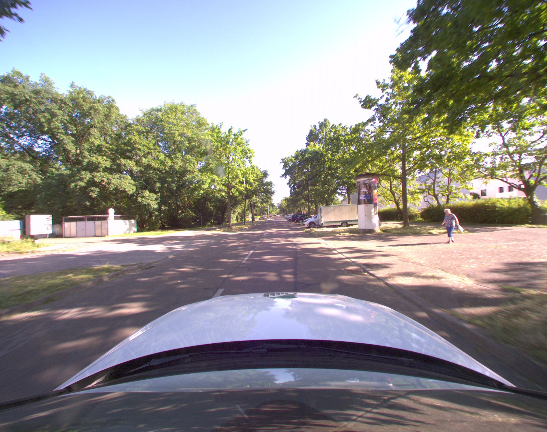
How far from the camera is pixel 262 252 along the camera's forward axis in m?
8.96

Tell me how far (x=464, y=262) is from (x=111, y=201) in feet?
130

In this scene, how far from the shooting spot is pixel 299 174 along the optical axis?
3187 centimetres

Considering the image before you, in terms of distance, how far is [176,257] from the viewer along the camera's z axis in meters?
9.05

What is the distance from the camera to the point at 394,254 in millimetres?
7514

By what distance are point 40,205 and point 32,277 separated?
35.3 m

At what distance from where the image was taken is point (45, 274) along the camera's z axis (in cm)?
615

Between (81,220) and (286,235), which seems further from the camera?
(81,220)

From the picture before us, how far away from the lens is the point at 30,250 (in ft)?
34.4

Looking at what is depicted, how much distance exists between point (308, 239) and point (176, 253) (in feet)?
24.9

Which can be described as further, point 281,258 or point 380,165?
point 380,165

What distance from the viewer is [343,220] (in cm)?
1998

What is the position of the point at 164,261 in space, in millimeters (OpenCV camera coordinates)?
(-4590, 1891, 8343)

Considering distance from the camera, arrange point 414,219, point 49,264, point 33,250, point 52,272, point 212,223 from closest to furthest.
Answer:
1. point 52,272
2. point 49,264
3. point 33,250
4. point 414,219
5. point 212,223

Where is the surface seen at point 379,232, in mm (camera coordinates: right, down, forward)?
(6904, 1201, 13870)

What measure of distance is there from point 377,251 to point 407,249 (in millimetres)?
1451

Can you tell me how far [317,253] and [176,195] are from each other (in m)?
25.3

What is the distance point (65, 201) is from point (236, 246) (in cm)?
2621

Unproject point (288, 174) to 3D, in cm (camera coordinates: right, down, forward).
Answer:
(160, -578, 3000)

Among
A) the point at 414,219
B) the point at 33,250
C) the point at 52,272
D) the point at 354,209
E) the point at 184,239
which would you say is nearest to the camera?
the point at 52,272

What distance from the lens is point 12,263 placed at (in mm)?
8041

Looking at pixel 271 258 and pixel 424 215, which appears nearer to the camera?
pixel 271 258

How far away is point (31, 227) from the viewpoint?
10764mm
